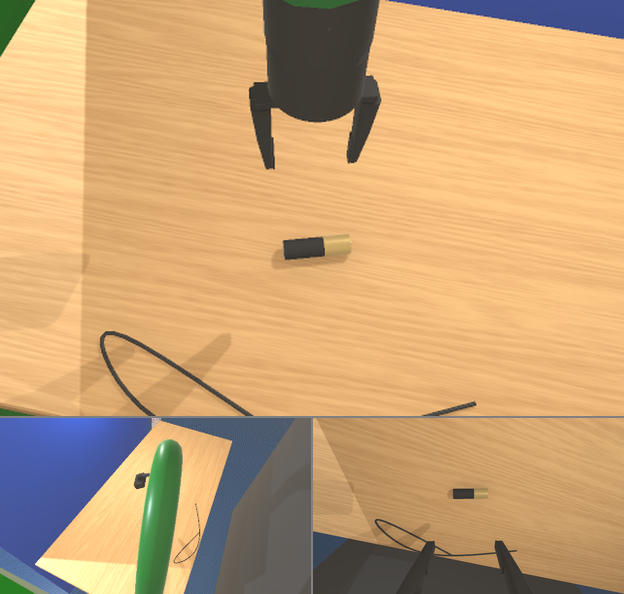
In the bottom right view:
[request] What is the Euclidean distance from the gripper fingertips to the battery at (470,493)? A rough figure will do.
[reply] 0.14m.
